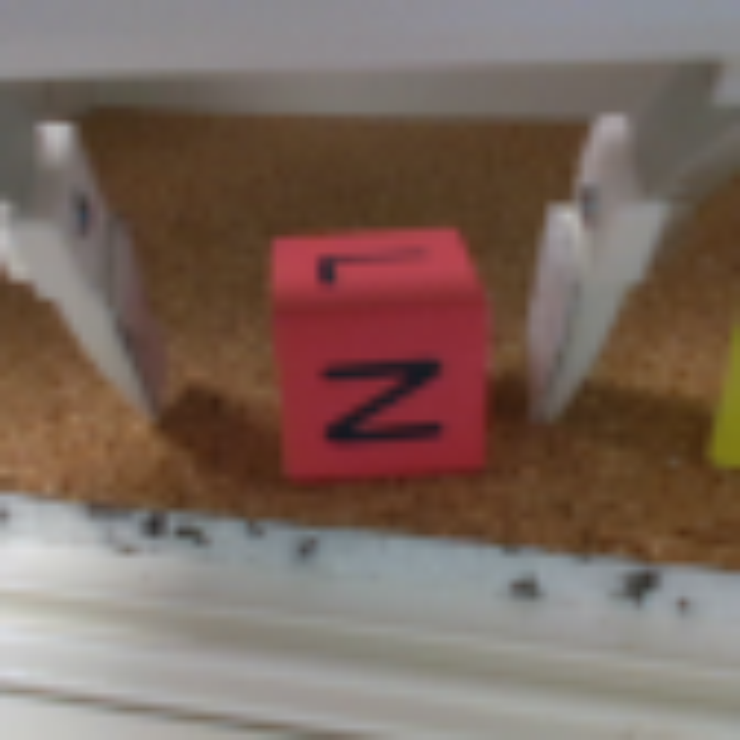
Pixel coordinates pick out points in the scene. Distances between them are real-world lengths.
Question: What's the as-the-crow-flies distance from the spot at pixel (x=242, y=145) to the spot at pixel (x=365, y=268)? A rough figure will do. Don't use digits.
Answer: Nine inches.

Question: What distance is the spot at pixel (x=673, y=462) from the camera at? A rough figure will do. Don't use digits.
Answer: Six inches.

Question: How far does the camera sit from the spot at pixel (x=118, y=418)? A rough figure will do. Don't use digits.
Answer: Seven inches.

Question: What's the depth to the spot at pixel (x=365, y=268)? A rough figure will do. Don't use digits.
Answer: Six inches.

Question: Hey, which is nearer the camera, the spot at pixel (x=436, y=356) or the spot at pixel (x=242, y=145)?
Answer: The spot at pixel (x=436, y=356).

